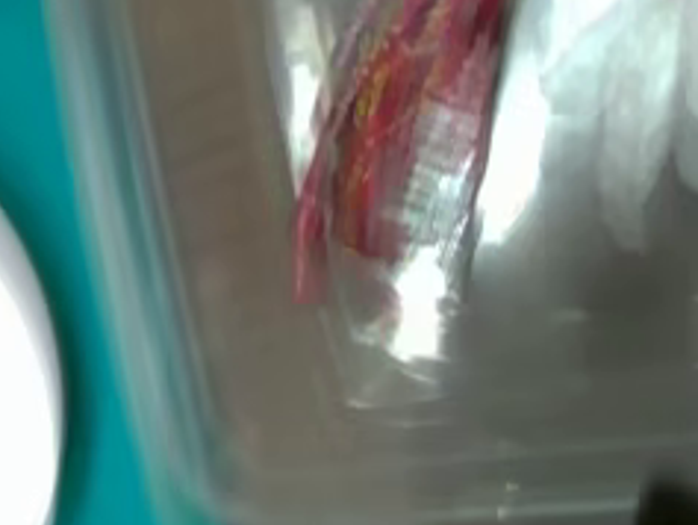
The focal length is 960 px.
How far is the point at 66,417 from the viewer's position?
0.30m

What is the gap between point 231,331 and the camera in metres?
0.29

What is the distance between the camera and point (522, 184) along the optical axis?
26.1 centimetres

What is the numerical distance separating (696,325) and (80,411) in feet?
0.60

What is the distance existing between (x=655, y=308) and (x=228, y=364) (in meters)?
0.12

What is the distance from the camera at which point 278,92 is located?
27.9 centimetres

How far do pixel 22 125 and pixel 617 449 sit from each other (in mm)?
201

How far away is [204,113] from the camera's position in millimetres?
286

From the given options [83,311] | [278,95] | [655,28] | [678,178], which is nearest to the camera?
[655,28]

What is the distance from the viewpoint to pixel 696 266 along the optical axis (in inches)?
10.11

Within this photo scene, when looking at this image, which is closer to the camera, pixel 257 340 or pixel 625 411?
pixel 625 411

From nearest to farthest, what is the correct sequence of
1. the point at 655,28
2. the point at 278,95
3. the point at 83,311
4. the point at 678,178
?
the point at 655,28, the point at 678,178, the point at 278,95, the point at 83,311

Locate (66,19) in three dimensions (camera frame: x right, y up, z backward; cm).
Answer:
(-8.9, 7.6, -28.7)

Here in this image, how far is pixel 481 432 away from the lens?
0.28m

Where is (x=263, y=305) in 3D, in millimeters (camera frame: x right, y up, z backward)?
(-26, -12, -287)

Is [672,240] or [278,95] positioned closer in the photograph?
[672,240]

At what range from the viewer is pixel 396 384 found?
0.921ft

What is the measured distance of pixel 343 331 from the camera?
282 millimetres

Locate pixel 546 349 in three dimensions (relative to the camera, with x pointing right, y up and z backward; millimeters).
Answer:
(52, -23, -268)

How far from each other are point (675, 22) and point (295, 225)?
11.6 centimetres

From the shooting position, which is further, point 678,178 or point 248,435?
point 248,435

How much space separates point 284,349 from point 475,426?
0.06m

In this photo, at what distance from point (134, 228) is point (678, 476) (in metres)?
0.17
